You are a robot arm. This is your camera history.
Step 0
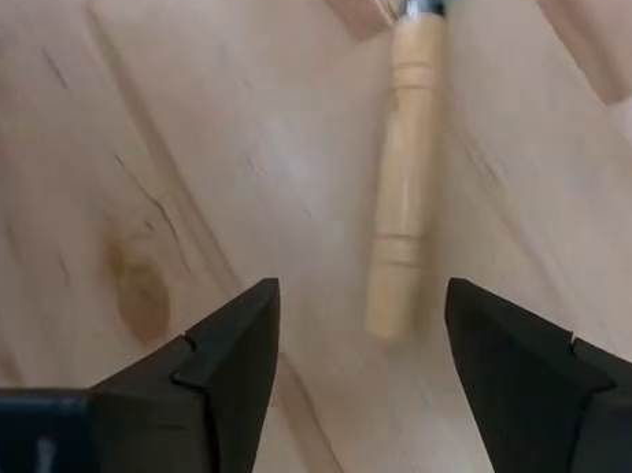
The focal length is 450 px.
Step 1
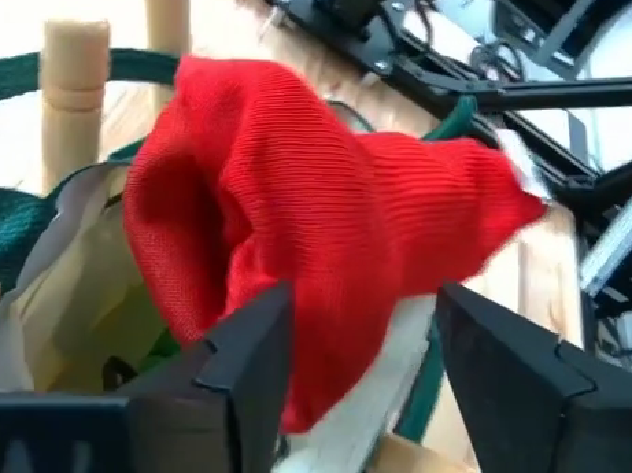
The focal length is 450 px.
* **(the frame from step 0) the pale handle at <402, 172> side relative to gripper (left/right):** Right.
